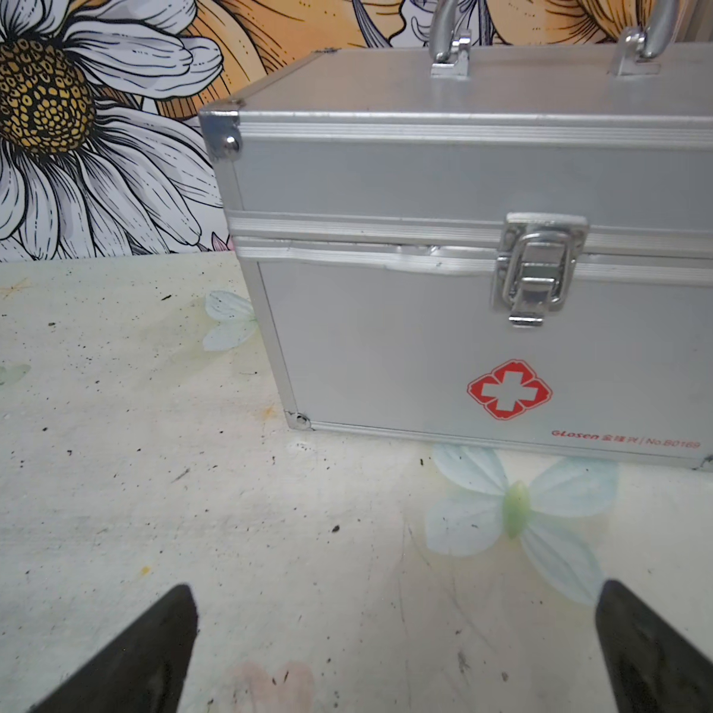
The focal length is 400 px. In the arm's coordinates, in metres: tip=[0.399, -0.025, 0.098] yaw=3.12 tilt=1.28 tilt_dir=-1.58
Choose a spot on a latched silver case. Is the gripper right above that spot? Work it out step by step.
Latched silver case: at (544, 345)
Spot straight below the gripper: (404, 692)
Gap right in the picture ≈ 0.063 m
Gap up in the picture ≈ 0.098 m
Picture right, in the arm's axes = (cos(yaw), sin(yaw)) = (cos(3.12), sin(3.12)) = (-1.000, 0.022)
Picture up, in the arm's axes = (-sin(yaw), cos(yaw)) = (-0.022, -1.000)
Move = gap right * picture right + gap up * picture up = 0.063 * (-1.000, 0.022) + 0.098 * (-0.022, -1.000) = (-0.065, -0.097) m
New position = tip + move = (0.399, -0.025) + (-0.065, -0.097) = (0.334, -0.122) m
Length of the move = sqrt((-0.065)^2 + (-0.097)^2) = 0.117 m
Lined up (within 0.02 m)? 0.117 >= 0.02, so no
